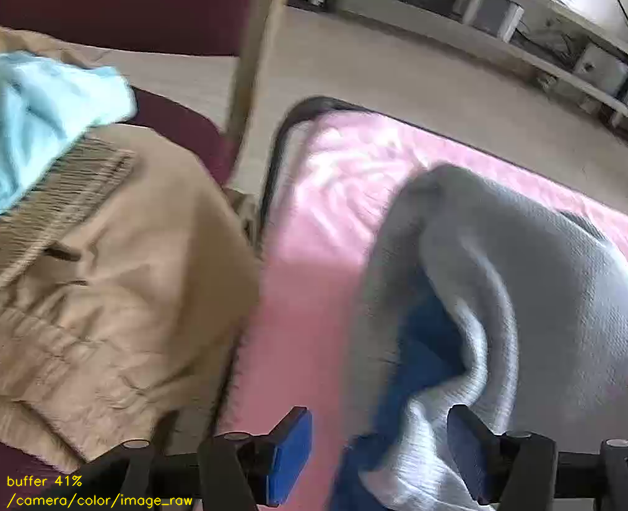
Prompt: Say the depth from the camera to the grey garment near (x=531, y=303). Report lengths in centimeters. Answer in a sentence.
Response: The grey garment near (x=531, y=303) sits about 21.8 centimetres away.

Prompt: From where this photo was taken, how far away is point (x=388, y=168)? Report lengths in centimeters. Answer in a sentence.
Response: That's 45.7 centimetres.

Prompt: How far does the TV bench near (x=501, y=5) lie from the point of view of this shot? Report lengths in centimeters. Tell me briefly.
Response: About 176.7 centimetres from the camera.

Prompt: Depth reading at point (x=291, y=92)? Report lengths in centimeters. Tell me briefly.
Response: Somewhere near 135.2 centimetres.

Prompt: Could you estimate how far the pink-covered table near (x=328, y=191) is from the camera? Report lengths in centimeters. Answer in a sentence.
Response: I'd estimate 40.6 centimetres.

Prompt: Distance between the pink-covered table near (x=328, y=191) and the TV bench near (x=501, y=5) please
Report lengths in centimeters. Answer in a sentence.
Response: I get 193.5 centimetres.

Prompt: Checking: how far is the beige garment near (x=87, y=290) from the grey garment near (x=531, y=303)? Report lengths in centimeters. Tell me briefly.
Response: 22.3 centimetres or so.

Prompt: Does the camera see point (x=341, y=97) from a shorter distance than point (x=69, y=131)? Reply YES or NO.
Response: NO

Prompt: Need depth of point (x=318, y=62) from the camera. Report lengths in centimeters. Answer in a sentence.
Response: I'd say 157.0 centimetres.

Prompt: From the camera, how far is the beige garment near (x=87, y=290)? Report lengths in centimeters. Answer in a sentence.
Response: Its depth is about 20.3 centimetres.

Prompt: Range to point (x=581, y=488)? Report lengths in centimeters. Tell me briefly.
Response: 7.6 centimetres or so.

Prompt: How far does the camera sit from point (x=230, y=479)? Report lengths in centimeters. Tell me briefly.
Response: Depth: 7.9 centimetres.

